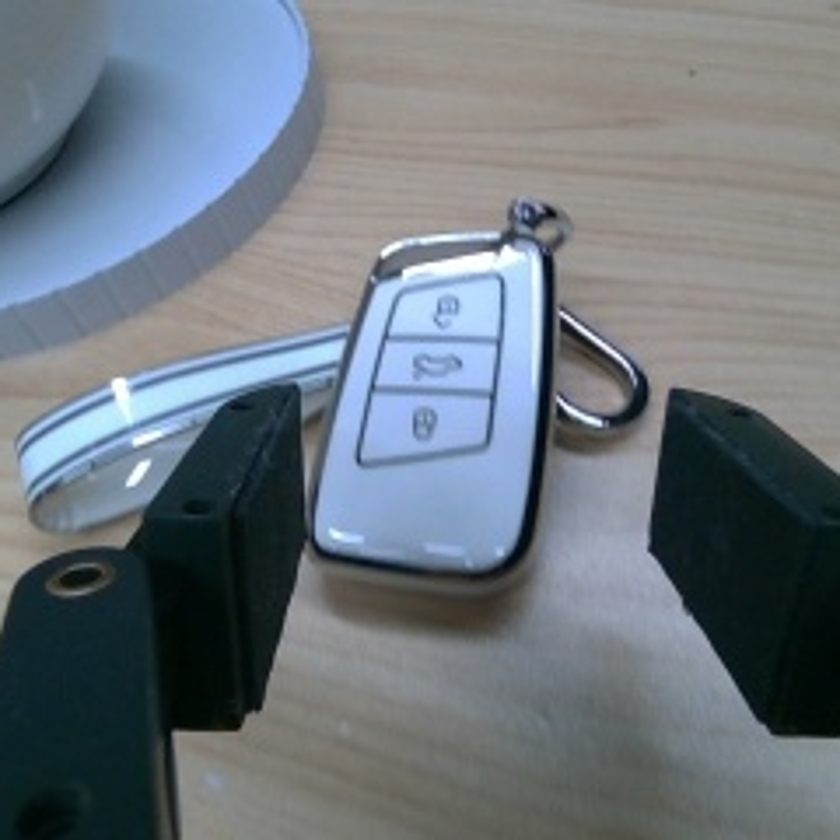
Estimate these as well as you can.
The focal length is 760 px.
In the real world, how long is the key fob at (428, 477) in cm?
About 6.5 centimetres
Let's figure out how wide the key fob at (428, 477) is. [cm]
About 3.7 centimetres
